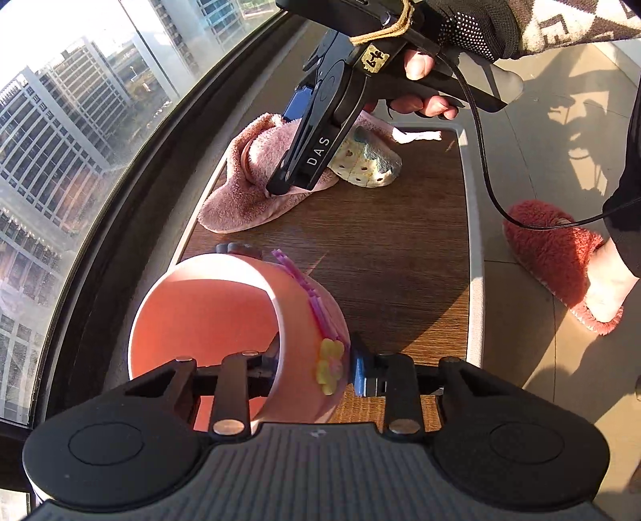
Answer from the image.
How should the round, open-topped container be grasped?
Gently, by its rim

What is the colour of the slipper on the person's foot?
The slipper is a coral red colour.

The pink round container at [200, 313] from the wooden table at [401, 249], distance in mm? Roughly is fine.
142

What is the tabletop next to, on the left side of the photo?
The tabletop is next to a window.

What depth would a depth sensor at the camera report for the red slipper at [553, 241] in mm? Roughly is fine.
308

